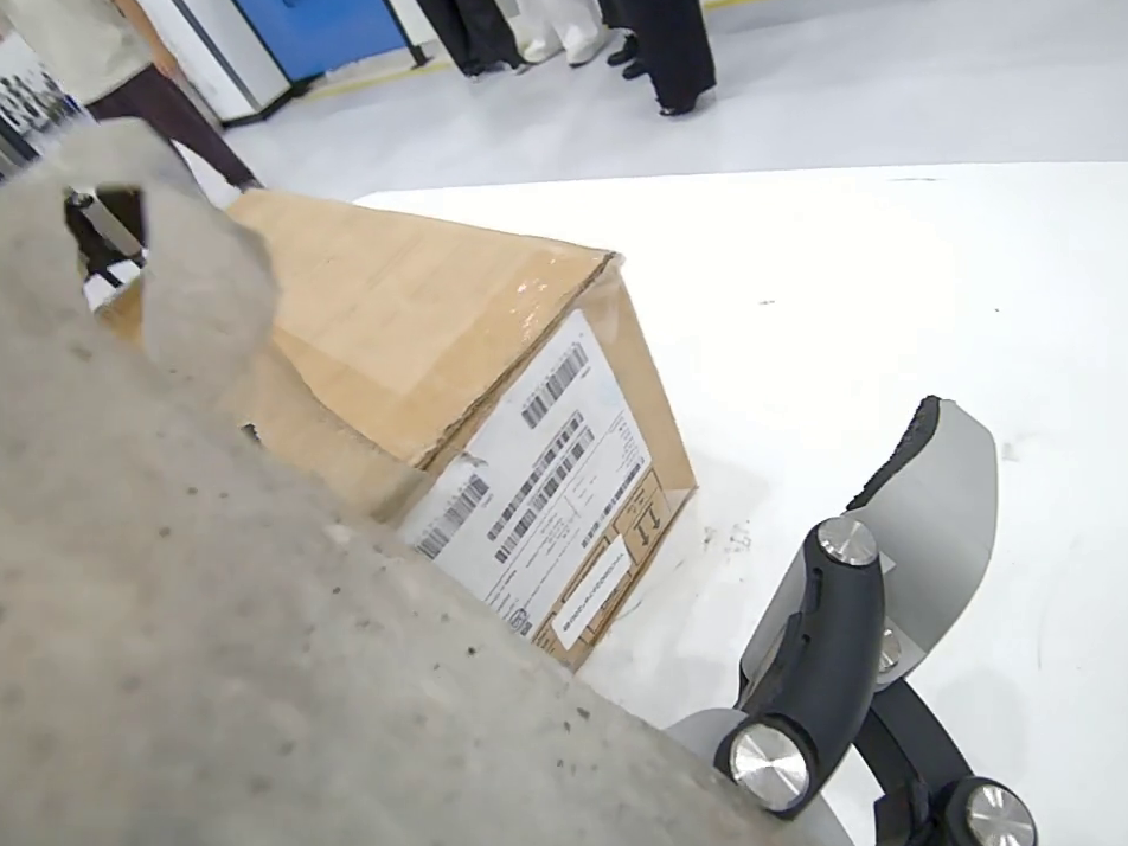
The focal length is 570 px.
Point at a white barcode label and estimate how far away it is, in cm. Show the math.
Location: (574, 364)
Endpoints: (525, 422), (584, 349)
Size in the image = √((584 − 525)² + (422 − 349)²) = 94 px
Actual size ≈ 3.2 cm
Depth = focal length × actual size ÷ size in the image = 570 × 3.2 ÷ 94 = 19.4 cm
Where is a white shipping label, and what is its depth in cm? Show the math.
Location: (610, 568)
Endpoints: (558, 636), (627, 546)
Size in the image = √((627 − 558)² + (636 − 546)²) = 113 px
Actual size ≈ 4.8 cm
Depth = focal length × actual size ÷ size in the image = 570 × 4.8 ÷ 113 = 24.2 cm
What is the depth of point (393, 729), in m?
0.06
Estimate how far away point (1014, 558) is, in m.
0.23
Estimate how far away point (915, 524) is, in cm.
8.2
